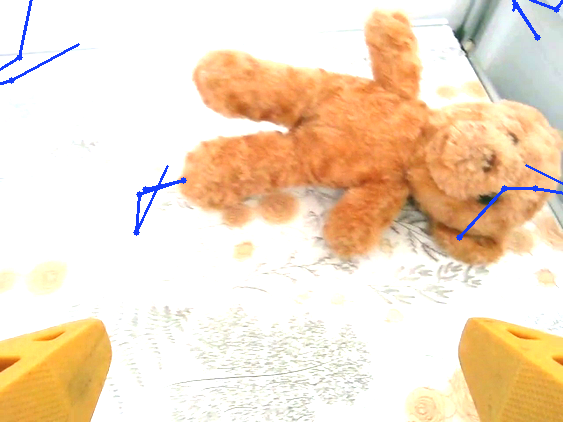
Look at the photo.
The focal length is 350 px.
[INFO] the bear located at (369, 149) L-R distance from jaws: right by 72 millimeters
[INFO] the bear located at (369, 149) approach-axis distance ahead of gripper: 211 millimeters
